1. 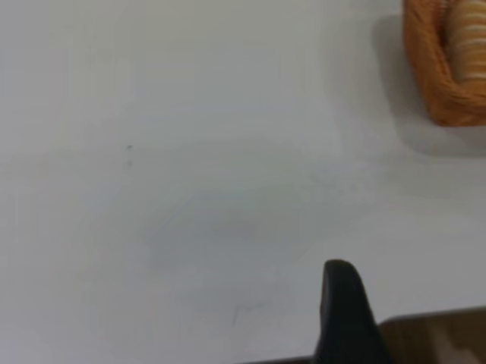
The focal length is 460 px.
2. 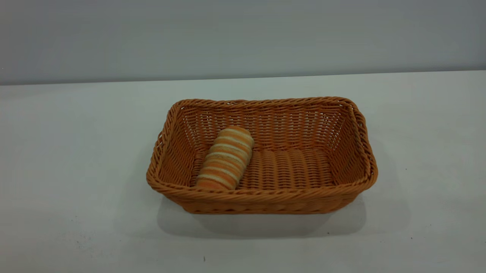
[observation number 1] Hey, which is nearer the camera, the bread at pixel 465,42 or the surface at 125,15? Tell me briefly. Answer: Looks like the bread at pixel 465,42.
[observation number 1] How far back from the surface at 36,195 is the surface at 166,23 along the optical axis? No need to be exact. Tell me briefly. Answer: Around 108 millimeters deeper.
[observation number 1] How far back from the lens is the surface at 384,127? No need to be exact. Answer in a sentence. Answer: It's 505 millimeters away.
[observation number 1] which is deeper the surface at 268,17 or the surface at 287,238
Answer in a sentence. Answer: That would be the surface at 268,17.
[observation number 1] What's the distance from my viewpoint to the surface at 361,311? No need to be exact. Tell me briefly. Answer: Somewhere near 99 millimeters.
